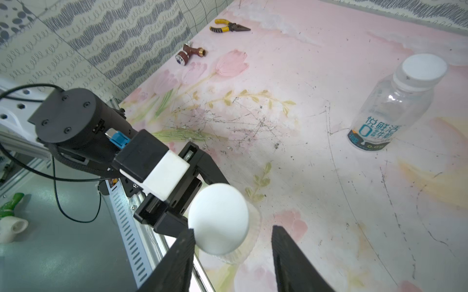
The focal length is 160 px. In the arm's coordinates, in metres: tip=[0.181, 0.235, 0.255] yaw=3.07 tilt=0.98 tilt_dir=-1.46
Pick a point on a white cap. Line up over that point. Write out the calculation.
White cap: pixel (219, 218)
Spot straight below the gripper: (232, 235)
Gap right in the image ≈ -0.006 m
Gap up in the image ≈ 0.009 m
Image right, in the arm's axes = (cos(yaw), sin(yaw)) = (cos(3.07), sin(3.07)) = (-0.997, 0.072)
Image up, in the arm's axes = (-sin(yaw), cos(yaw)) = (-0.072, -0.997)
Move = gap right · image right + gap up · image up = -0.006 · (-0.997, 0.072) + 0.009 · (-0.072, -0.997) = (0.005, -0.009) m
New position = tip + move = (0.181, 0.235) + (0.005, -0.009) = (0.186, 0.226) m
Distance to move = √(0.005² + (-0.009)²) = 0.010 m
Lined up before the move (within 0.02 m)? 0.010 < 0.02, so yes
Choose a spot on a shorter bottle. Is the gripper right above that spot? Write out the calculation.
Shorter bottle: pixel (390, 106)
Spot straight below the gripper: (232, 235)
Gap right in the image ≈ 0.188 m
Gap up in the image ≈ 0.146 m
Image right, in the arm's axes = (cos(yaw), sin(yaw)) = (cos(3.07), sin(3.07)) = (-0.997, 0.072)
Image up, in the arm's axes = (-sin(yaw), cos(yaw)) = (-0.072, -0.997)
Move = gap right · image right + gap up · image up = 0.188 · (-0.997, 0.072) + 0.146 · (-0.072, -0.997) = (-0.198, -0.132) m
New position = tip + move = (0.181, 0.235) + (-0.198, -0.132) = (-0.017, 0.103) m
Distance to move = √((-0.198)² + (-0.132)²) = 0.238 m
Lined up (within 0.02 m)? 0.238 ≥ 0.02, so no
